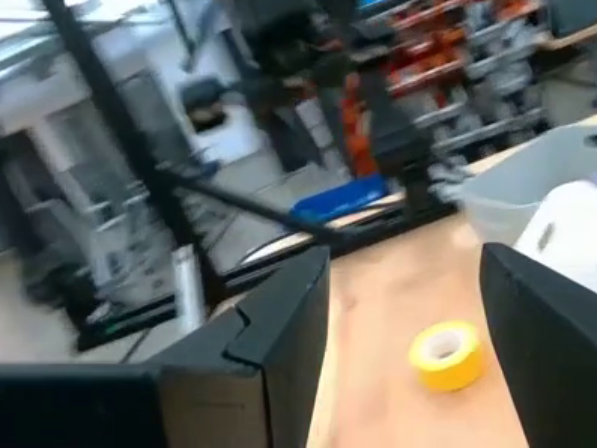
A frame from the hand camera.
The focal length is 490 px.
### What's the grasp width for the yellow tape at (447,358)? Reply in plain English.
The real width of the yellow tape at (447,358) is roughly 5.8 cm.

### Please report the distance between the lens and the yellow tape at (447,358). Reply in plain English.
The yellow tape at (447,358) sits 41.0 cm from the camera.

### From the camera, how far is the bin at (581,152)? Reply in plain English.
Looking through the camera, the bin at (581,152) is about 61.7 cm away.

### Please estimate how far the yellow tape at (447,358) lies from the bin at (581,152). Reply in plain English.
The straight-line distance between the yellow tape at (447,358) and the bin at (581,152) is 35.0 cm.

